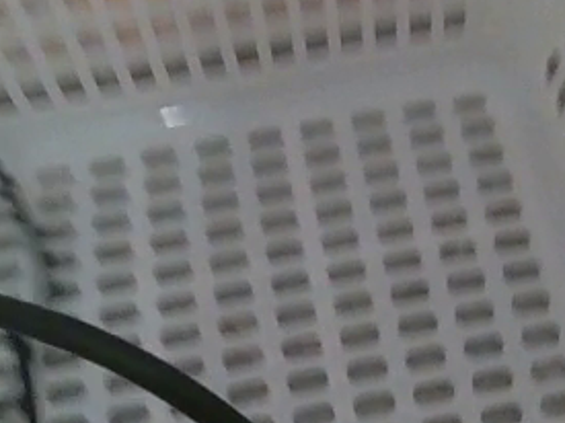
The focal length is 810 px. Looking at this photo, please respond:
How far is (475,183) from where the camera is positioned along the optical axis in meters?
0.228

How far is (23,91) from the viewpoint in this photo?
241 millimetres

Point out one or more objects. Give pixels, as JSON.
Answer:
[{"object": "single black cable", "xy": [136, 372]}]

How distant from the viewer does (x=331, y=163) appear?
0.235 meters

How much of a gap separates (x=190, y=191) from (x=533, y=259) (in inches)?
3.89

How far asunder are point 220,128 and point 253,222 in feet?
0.107

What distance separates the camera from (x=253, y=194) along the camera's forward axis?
233mm

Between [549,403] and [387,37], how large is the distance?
0.115 metres

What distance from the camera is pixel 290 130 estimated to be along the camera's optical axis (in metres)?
0.240

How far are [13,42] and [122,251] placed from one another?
64 mm

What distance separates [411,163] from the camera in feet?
0.763

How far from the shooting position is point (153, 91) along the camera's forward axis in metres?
0.244

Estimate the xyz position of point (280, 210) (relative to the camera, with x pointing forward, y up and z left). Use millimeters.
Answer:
(230, 0, 0)

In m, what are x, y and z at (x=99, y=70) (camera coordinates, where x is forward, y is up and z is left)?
(0.239, 0.040, 0.052)

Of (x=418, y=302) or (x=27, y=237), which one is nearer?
(x=418, y=302)

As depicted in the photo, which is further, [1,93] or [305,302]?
[1,93]

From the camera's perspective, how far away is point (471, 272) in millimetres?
216
